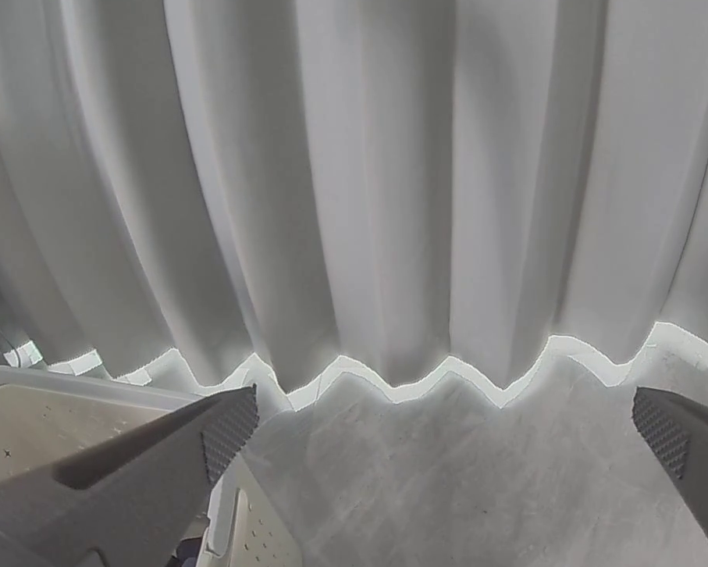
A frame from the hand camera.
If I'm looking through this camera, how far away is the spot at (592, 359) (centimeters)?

around 74.2 cm

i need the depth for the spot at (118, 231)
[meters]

around 0.723 m

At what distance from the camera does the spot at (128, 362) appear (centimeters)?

around 86.6 cm

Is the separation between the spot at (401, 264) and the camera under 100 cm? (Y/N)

Y

